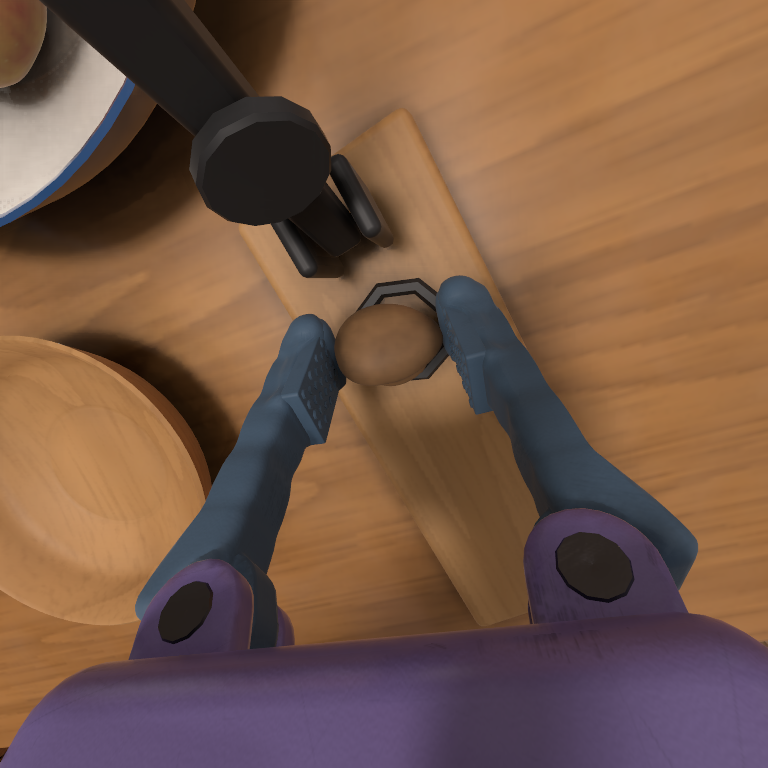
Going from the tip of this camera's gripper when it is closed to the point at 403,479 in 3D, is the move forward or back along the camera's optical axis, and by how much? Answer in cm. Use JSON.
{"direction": "forward", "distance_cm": 5.8}

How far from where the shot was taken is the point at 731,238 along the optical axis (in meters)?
0.16

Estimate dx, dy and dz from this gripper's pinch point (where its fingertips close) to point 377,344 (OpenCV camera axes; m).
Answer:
(-0.004, 0.005, -0.014)

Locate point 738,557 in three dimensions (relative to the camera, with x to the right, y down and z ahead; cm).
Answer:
(19.1, 9.4, 20.3)

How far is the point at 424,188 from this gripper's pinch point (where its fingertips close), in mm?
68

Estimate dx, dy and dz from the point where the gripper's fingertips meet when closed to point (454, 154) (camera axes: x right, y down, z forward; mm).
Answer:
(30, -85, 34)

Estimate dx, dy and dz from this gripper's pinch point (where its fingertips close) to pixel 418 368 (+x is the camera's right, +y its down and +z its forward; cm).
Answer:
(1.0, 1.3, -1.1)

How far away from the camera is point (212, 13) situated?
0.17 metres

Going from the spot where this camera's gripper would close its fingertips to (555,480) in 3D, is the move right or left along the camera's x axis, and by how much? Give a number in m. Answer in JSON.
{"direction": "right", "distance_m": 0.028}

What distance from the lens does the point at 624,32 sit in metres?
0.15

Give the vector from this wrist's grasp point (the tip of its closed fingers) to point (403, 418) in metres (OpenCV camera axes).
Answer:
(0.008, 0.035, 0.049)

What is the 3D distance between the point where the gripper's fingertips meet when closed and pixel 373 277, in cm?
4.5

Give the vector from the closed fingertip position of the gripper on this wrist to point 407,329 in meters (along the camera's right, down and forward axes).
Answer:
(0.006, 0.000, -0.013)

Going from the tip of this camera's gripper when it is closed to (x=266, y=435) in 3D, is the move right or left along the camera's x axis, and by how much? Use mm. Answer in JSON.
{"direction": "left", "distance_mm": 32}

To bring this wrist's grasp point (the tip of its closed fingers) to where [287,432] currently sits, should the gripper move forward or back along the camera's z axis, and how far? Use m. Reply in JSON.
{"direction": "back", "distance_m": 0.031}

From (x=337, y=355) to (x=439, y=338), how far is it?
35 mm

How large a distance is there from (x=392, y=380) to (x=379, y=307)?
0.084 ft

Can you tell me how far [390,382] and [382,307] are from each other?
0.084ft

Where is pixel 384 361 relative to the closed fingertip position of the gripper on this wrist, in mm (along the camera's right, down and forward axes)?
(-1, 11, -15)

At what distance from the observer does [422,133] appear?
16.8cm
